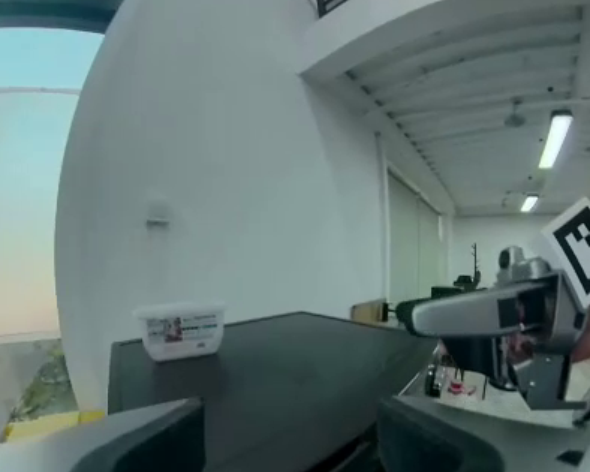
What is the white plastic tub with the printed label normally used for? It is normally used for storing food or other small items.
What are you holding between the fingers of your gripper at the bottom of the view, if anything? Nothing
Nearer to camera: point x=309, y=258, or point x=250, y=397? point x=250, y=397
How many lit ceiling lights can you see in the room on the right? Two lights
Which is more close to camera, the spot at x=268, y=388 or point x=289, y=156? the spot at x=268, y=388
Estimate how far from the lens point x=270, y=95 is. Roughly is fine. 134 cm
